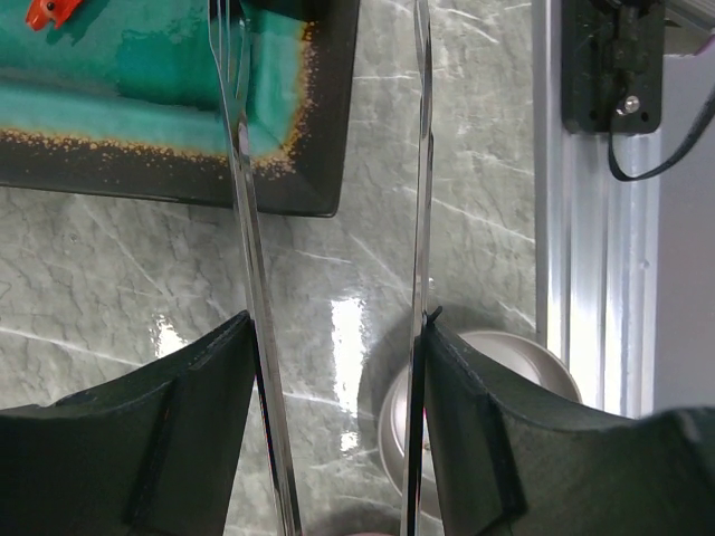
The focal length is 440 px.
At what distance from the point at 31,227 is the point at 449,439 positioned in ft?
0.662

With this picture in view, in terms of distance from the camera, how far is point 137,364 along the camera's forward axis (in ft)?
0.698

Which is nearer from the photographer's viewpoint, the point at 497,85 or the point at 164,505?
the point at 164,505

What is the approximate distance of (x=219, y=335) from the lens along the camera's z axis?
0.385 feet

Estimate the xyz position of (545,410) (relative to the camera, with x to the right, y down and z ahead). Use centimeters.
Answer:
(3.1, 2.3, 7.2)

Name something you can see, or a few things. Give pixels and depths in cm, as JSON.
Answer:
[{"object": "tray", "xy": [168, 184], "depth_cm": 18.9}]

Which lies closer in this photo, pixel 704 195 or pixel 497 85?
pixel 497 85

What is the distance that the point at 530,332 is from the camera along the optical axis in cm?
27.5

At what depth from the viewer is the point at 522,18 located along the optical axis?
9.99 inches

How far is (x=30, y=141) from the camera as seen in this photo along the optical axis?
17.7 centimetres

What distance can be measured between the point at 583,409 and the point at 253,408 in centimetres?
18.9

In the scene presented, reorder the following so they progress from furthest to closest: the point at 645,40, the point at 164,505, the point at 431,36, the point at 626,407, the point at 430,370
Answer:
the point at 626,407
the point at 645,40
the point at 431,36
the point at 430,370
the point at 164,505

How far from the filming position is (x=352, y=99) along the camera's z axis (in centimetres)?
23.0

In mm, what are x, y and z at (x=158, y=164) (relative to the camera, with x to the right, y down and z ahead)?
(-86, -46, 190)

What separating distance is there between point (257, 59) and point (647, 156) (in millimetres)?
255

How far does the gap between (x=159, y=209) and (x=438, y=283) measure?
154 mm

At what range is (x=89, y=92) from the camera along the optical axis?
18.7cm

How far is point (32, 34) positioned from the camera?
180mm
